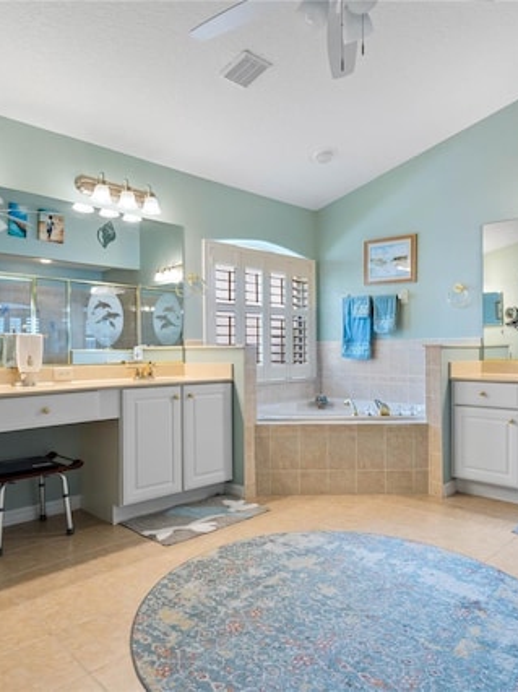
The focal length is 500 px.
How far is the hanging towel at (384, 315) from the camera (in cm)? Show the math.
Endpoints: (385, 294), (386, 335)
True size: about 39.0 cm
Apparent size = sqrt((386 - 385)^2 + (335 - 294)^2) = 41 px
Depth = focal length * true size / apparent size = 500 * 39.0 / 41 = 475.6 cm
